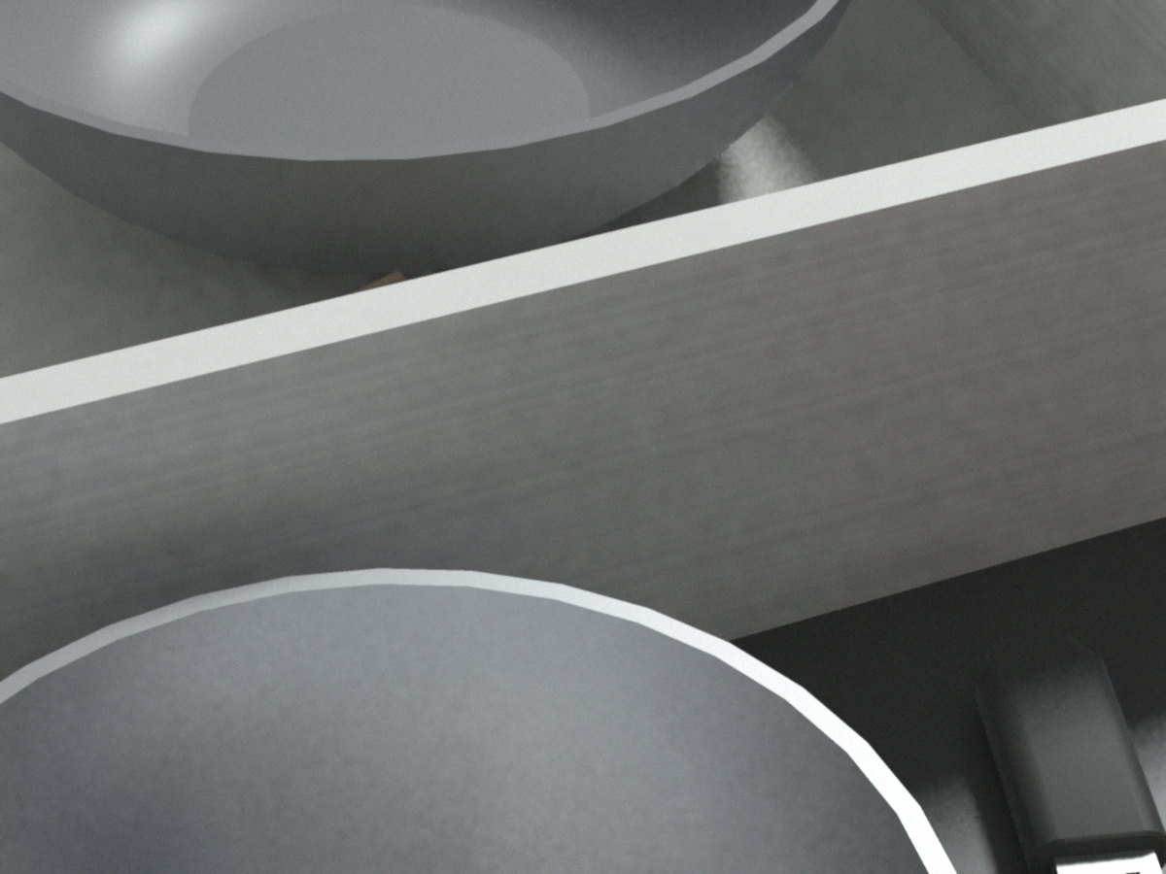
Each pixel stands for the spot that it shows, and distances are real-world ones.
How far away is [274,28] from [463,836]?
0.23m

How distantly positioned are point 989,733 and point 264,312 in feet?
0.50

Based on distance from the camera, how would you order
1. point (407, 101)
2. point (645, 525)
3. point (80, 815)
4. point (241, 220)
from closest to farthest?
1. point (80, 815)
2. point (645, 525)
3. point (241, 220)
4. point (407, 101)

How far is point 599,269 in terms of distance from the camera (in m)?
0.42

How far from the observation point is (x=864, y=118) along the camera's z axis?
1.887 ft

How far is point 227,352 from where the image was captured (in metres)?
0.41

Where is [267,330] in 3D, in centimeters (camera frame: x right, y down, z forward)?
(-4.2, -1.4, 40.9)

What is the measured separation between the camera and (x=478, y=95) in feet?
1.89

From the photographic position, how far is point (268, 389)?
408 mm

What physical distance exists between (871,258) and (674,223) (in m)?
0.03

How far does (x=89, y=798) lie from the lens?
40.2cm

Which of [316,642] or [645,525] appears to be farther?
[645,525]

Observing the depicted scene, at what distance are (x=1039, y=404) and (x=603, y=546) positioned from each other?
0.07 meters

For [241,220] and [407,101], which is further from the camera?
[407,101]

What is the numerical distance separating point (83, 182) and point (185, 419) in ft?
0.34

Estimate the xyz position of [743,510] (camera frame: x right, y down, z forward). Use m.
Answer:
(0.024, 0.011, 0.456)

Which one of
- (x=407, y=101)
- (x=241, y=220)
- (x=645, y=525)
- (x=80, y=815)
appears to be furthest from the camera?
(x=407, y=101)

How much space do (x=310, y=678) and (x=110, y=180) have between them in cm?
11.4

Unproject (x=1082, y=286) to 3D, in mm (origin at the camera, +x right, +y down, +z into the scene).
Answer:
(73, -22, 454)

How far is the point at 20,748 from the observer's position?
1.292ft

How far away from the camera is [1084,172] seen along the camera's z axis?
44.0 cm

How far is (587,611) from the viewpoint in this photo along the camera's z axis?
0.40 meters

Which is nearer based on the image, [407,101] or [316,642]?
[316,642]
